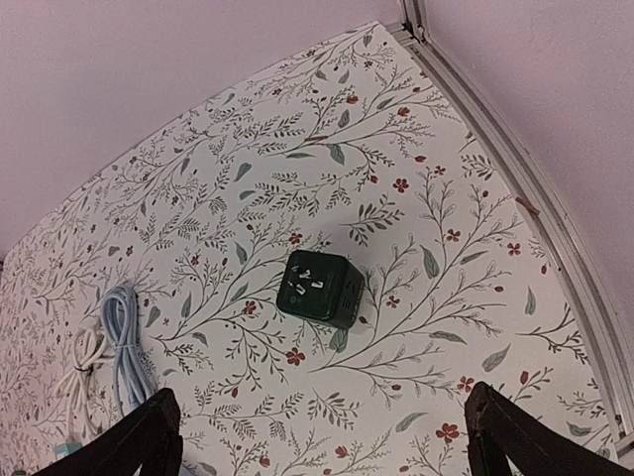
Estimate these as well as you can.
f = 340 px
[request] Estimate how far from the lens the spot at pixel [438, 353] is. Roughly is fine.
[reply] 28 cm
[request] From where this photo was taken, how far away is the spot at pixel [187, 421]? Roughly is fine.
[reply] 33 cm
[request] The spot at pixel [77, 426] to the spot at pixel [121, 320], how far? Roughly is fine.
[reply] 22 cm
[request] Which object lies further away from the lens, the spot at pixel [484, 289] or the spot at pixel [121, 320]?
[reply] the spot at pixel [121, 320]
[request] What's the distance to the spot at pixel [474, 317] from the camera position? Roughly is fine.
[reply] 28 cm
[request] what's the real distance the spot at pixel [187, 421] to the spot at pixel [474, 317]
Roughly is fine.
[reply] 32 cm
